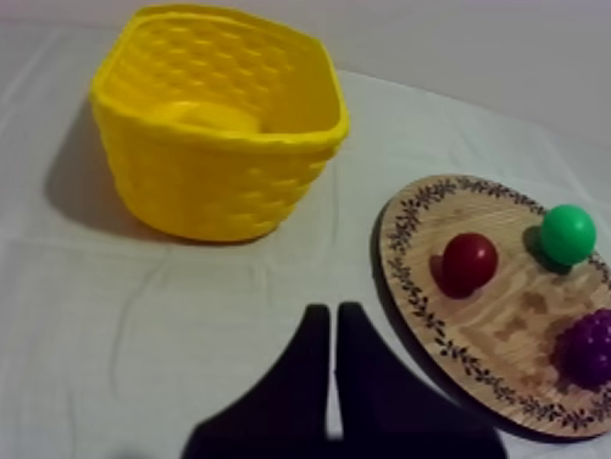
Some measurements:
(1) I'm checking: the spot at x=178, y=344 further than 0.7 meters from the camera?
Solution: No
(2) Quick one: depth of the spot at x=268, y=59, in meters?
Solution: I'd estimate 0.476 meters.
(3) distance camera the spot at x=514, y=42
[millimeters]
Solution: 671 millimeters from the camera.
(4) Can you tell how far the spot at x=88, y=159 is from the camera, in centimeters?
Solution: About 40.9 centimeters from the camera.
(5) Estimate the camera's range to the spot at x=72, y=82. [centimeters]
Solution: Looks like 49.1 centimeters.
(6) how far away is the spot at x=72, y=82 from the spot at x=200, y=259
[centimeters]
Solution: About 30.4 centimeters, straight-line.
